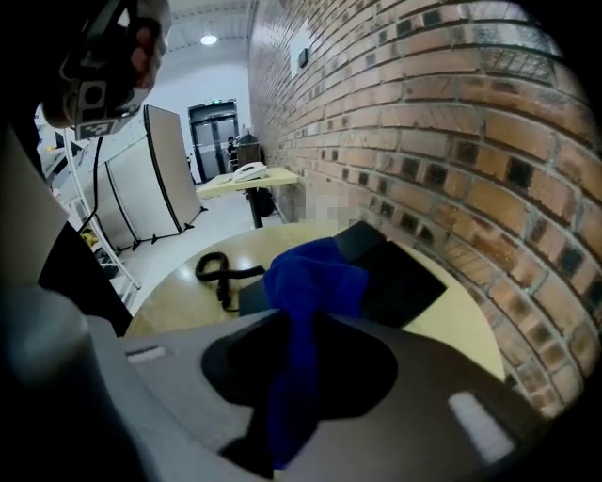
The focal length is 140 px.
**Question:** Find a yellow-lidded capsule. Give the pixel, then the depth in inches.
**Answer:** not found

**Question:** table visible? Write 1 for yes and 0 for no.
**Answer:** 1

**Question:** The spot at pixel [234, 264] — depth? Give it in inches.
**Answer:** roughly 10.0in

